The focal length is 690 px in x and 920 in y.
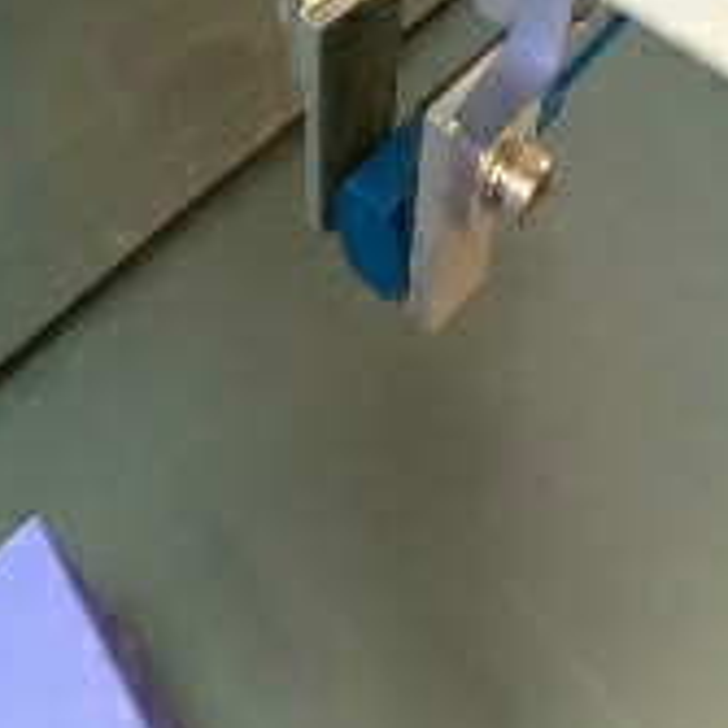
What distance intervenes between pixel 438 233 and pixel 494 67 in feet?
0.078

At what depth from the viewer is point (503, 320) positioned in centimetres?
24.3

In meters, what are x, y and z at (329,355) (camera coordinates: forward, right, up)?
(0.238, -0.012, 0.002)

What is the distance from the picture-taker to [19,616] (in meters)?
0.147

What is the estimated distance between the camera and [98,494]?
21.8cm

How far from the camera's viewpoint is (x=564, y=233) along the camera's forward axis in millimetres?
259

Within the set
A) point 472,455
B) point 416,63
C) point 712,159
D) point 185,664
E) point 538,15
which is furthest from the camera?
point 416,63

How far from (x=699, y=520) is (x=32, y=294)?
22.5cm

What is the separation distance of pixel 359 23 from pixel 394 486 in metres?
0.115

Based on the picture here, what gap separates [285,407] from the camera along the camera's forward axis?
0.755ft

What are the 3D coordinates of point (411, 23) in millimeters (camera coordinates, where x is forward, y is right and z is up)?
(307, 21, 114)

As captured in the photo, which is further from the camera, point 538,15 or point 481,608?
point 481,608

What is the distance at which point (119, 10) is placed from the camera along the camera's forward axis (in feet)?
0.777

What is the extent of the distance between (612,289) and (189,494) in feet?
0.516

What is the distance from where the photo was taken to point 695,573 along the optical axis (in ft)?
0.675

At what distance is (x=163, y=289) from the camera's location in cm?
25.1

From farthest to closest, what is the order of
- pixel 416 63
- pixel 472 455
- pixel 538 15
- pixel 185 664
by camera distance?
pixel 416 63
pixel 472 455
pixel 185 664
pixel 538 15

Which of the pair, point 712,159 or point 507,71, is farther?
point 712,159

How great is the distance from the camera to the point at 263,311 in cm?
24.6

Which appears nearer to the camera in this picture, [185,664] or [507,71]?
[507,71]

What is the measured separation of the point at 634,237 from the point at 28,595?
0.219 m

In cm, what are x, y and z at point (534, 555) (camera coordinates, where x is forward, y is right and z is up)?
(20.8, 5.2, -4.4)

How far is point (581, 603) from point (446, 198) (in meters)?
0.122
